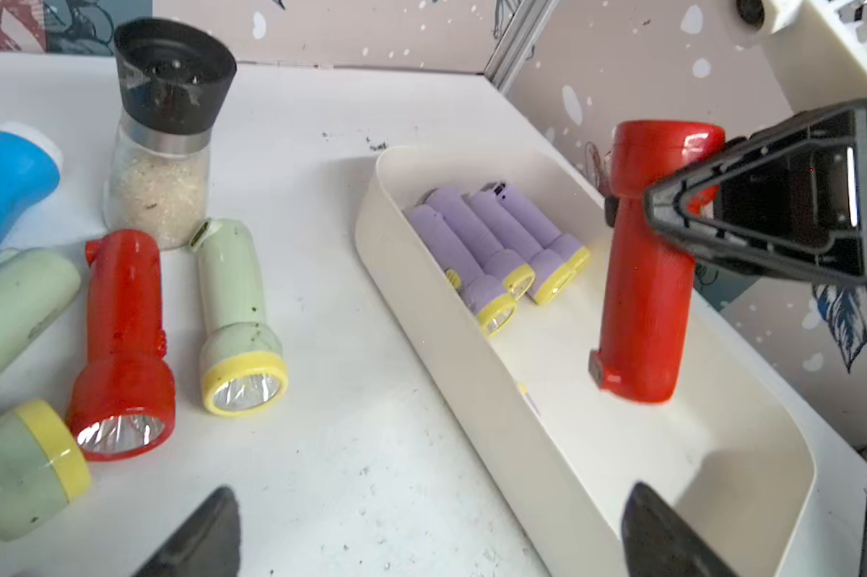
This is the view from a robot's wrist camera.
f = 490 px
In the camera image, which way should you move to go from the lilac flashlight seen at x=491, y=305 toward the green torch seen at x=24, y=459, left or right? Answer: left
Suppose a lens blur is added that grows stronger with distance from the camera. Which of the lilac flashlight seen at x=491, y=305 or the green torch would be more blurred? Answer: the lilac flashlight
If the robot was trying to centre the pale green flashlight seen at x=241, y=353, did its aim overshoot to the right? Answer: yes
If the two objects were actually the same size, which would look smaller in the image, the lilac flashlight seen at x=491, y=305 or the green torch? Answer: the lilac flashlight
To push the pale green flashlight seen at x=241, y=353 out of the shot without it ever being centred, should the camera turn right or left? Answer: right
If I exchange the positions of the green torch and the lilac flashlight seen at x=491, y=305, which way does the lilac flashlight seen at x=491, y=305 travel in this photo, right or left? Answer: left
